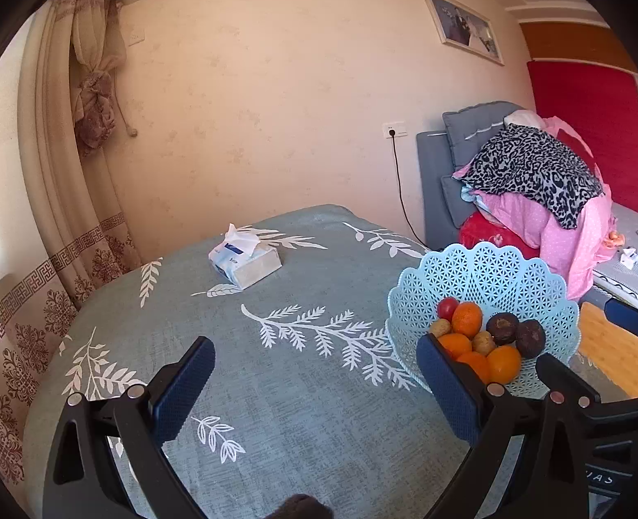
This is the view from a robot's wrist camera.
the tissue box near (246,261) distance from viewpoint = 41.3 centimetres
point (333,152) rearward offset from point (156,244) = 20.2 centimetres
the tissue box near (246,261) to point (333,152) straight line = 104.3 centimetres
